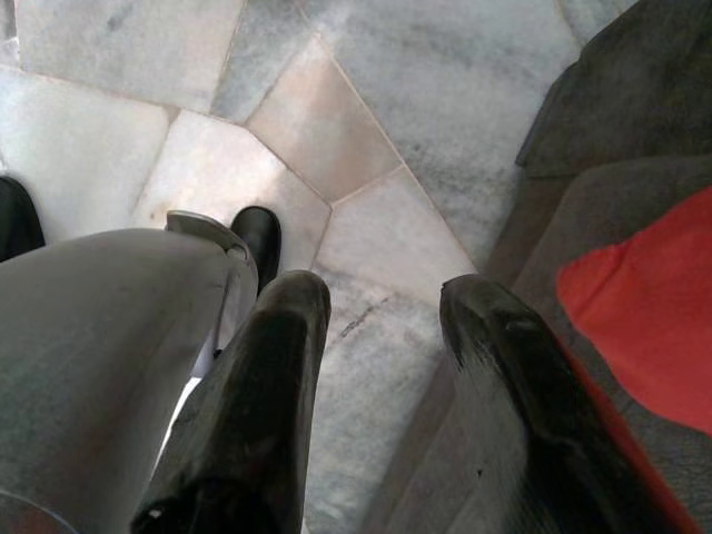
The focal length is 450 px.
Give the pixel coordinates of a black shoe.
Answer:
[258,236]

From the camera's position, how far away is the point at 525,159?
534 mm

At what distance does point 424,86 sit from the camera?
22.99 inches

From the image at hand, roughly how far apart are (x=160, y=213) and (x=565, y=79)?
20.15 inches

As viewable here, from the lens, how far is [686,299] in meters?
0.180

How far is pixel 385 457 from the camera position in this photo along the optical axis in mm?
674

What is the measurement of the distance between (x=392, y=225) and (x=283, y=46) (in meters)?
0.265

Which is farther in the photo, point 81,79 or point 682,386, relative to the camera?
point 81,79

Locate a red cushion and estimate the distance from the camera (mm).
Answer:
(640,323), 199 mm

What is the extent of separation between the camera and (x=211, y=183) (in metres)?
0.582

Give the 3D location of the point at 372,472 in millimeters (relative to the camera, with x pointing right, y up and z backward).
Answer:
(31, -320, -678)

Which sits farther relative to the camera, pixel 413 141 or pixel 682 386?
pixel 413 141

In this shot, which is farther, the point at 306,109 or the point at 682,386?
the point at 306,109

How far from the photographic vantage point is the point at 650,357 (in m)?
0.192

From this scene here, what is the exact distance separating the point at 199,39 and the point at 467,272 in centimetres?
45.8

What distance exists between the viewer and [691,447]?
205 millimetres

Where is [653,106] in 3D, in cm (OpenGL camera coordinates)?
(20.9, 10.6, -31.0)

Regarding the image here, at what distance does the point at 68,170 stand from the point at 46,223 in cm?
7.3

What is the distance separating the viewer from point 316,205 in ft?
1.974
